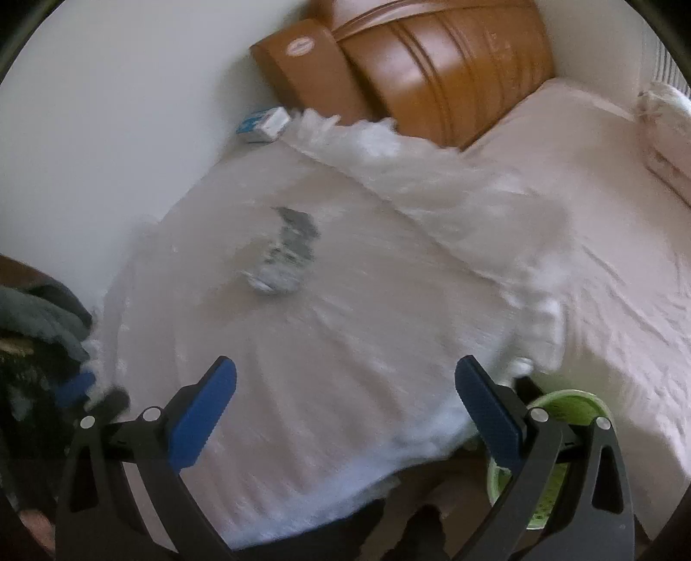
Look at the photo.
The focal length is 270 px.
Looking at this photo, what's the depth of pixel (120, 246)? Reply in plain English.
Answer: 44.4 centimeters.
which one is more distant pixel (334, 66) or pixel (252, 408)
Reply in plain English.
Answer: Pixel (334, 66).
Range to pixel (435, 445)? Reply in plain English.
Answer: The depth is 17.1 centimeters.
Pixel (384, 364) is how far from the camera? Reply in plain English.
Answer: About 18.3 centimeters.
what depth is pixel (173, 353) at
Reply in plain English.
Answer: Its depth is about 27.4 centimeters.
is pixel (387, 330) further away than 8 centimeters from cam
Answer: yep
